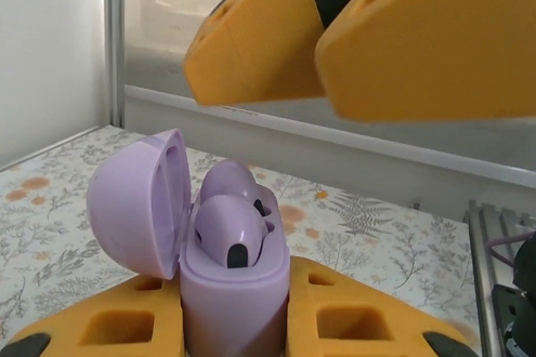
Would the lilac earbud at x=229, y=226 make it through a 2.8 centimeters-wide passage? Answer yes or no.
yes
Can you tell how far the lilac earbud at x=229, y=226 is from the camera, in centimeters?
It's 7 centimeters away.
